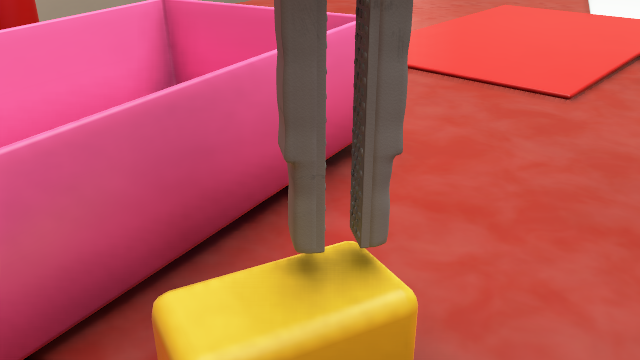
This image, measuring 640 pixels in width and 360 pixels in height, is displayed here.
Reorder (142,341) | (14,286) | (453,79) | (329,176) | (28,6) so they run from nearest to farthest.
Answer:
(14,286)
(142,341)
(329,176)
(453,79)
(28,6)

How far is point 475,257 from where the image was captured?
321mm

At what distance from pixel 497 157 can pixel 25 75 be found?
0.36 m

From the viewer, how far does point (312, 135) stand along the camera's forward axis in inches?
7.62

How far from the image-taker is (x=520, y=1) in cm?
119.4

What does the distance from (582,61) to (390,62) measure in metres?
0.59

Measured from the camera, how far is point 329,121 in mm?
403

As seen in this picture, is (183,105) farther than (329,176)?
No

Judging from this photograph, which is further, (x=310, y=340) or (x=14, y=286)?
(x=14, y=286)

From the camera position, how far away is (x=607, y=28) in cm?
87.2

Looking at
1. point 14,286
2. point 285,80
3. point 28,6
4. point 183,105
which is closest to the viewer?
point 285,80

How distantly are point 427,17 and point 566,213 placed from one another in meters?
0.72

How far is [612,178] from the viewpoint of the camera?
16.30 inches

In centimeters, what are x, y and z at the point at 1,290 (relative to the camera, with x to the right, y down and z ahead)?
(-12.3, 4.3, 22.5)

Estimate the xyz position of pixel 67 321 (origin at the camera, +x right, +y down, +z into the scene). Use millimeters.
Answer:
(-111, 62, 254)

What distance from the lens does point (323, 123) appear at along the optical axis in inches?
7.61

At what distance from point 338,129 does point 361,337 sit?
23.4 centimetres

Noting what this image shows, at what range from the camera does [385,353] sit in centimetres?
21.0

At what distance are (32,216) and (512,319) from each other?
21.4 centimetres

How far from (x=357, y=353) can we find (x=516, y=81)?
49.3cm

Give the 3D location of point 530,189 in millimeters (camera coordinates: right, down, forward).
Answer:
(144, 7, 398)

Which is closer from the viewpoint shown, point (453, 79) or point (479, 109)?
point (479, 109)

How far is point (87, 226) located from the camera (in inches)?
9.92
